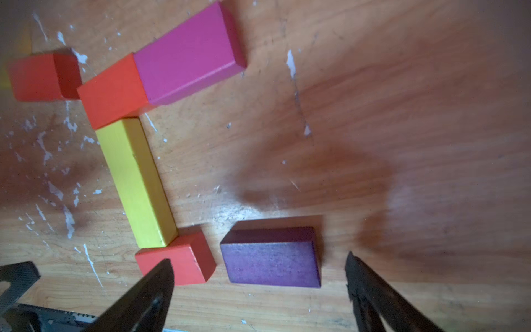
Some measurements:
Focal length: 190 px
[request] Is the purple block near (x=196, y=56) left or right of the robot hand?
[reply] Left.
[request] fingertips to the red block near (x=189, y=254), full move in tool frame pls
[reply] 50 millimeters left, 23 millimeters down, 26 millimeters forward.
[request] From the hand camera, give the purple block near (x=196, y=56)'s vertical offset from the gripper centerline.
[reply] 91 millimeters up.
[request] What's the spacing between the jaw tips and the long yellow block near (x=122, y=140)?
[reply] 119 millimeters.
